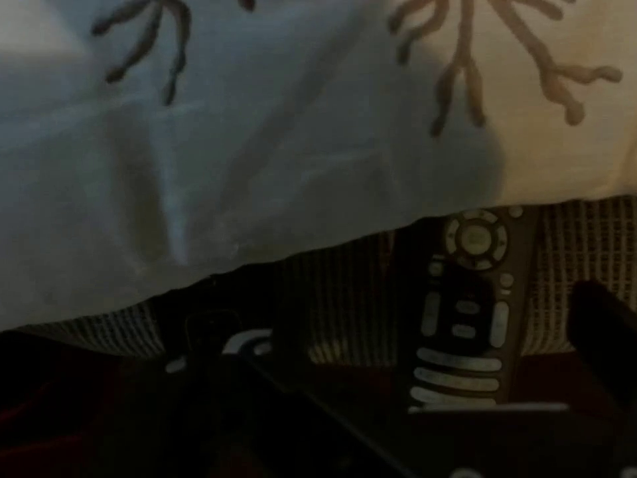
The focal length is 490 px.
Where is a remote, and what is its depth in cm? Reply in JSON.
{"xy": [464, 253], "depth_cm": 19.6}
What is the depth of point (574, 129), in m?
0.131
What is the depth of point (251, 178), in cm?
13.6
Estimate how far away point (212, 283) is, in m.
0.214
